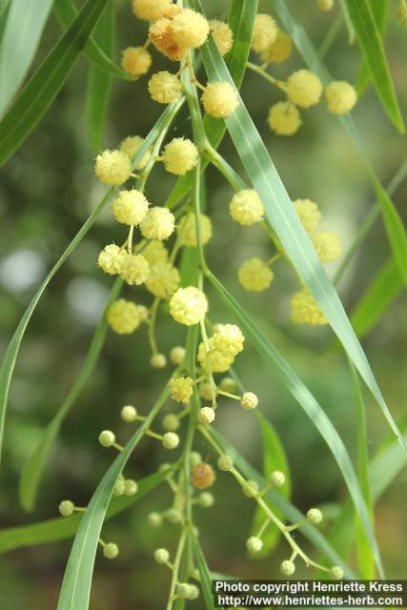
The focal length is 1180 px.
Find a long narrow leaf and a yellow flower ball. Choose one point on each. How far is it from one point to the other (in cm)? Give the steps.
Long narrow leaf: pixel (306, 406), depth ≈ 27.0 cm
Yellow flower ball: pixel (190, 29), depth ≈ 25.6 cm
Offset across the image ≈ 8.7 cm
Depth offset = 27.0 - 25.6 = 1.4 cm
Total distance = √(offset across the image² + depth offset²) = √(8.7² + 1.4²) = 8.8 cm
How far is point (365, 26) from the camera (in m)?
0.301
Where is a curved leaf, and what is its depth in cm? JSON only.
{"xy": [63, 411], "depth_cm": 34.4}
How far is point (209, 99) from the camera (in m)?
0.265
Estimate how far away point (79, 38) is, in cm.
28.1
